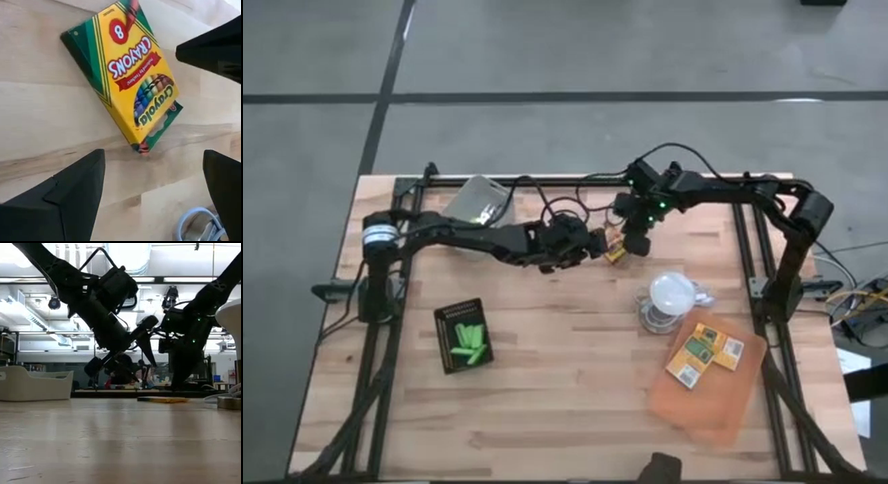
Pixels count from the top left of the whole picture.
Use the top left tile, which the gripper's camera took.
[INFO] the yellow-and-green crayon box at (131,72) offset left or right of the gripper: Left by 1.2 cm
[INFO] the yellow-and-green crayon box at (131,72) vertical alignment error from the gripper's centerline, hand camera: Up by 3.1 cm
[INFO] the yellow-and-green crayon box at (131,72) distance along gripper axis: 7.5 cm
